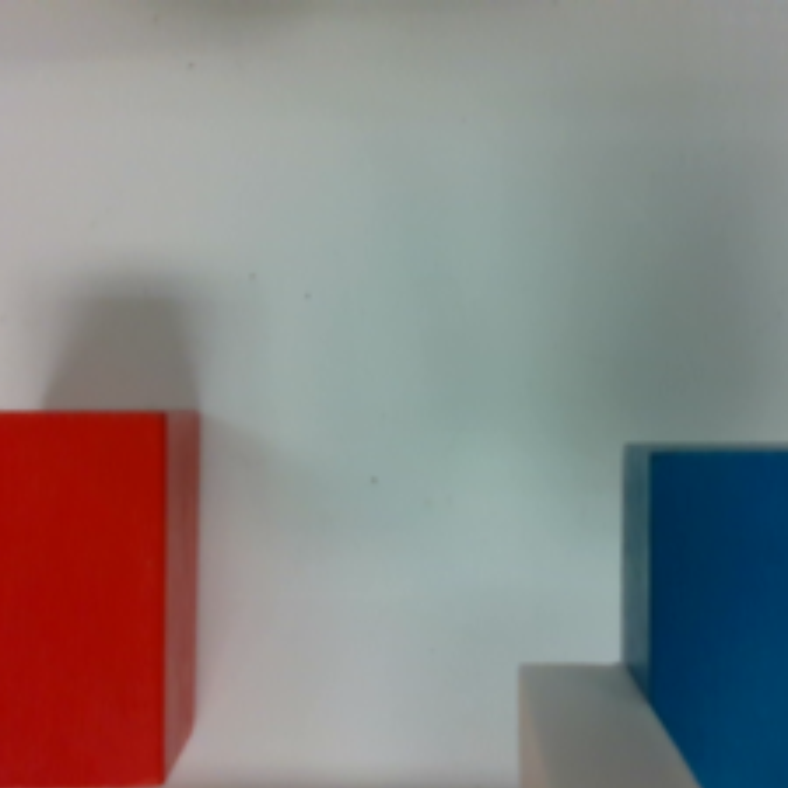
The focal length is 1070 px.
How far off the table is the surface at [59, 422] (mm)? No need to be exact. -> 28
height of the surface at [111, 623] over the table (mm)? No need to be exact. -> 26
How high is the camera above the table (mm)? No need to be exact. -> 193
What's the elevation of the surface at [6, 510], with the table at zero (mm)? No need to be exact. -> 27
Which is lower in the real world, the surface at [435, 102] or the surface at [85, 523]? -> surface at [435, 102]
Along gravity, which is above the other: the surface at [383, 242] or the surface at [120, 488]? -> surface at [120, 488]
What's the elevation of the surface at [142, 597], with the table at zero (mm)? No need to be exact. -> 26
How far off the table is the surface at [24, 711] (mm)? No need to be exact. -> 26
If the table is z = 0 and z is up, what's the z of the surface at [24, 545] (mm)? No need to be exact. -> 27
